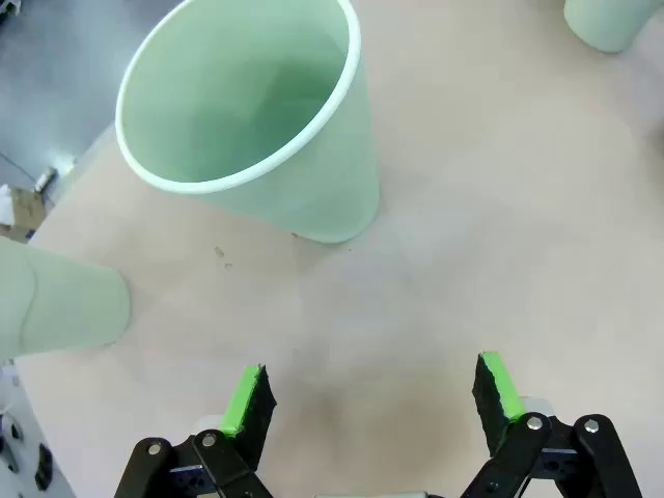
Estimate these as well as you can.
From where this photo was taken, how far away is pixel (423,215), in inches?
9.5 in
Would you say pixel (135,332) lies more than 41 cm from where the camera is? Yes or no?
No
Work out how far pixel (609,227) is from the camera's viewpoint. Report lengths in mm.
210 mm
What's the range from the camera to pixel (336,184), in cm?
13.2 cm
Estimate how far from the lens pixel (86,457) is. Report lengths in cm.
27.4 cm
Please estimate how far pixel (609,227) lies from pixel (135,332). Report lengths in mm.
369 mm
